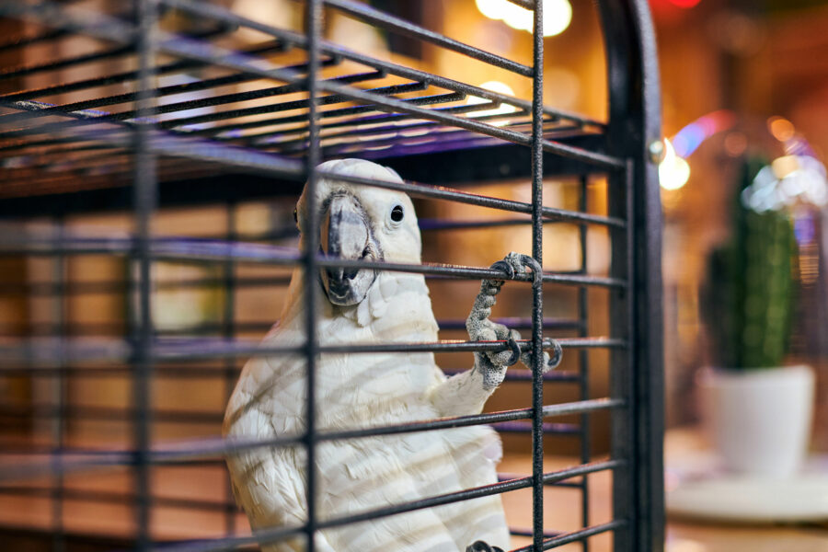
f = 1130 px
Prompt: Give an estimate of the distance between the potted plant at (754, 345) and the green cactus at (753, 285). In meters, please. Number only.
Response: 0.061

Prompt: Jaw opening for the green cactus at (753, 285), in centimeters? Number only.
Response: 8.5

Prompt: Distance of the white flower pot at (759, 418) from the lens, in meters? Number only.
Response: 1.091

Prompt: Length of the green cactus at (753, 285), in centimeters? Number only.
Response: 20.6

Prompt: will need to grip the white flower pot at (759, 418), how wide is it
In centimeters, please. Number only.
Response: 12.4

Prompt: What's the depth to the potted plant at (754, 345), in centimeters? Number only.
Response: 111.7

